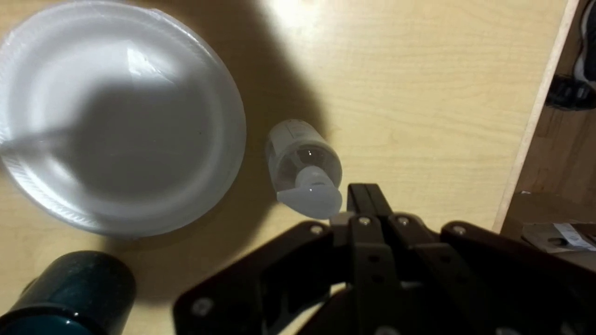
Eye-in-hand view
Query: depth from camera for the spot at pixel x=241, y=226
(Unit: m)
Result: 0.385 m.
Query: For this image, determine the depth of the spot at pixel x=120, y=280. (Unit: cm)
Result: 34.1 cm.
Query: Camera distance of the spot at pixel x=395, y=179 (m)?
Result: 0.404 m.
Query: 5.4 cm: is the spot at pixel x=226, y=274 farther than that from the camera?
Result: Yes.
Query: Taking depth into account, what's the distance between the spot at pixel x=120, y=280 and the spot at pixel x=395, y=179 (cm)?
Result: 31.5 cm.
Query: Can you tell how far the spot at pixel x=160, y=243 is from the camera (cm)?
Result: 37.2 cm.
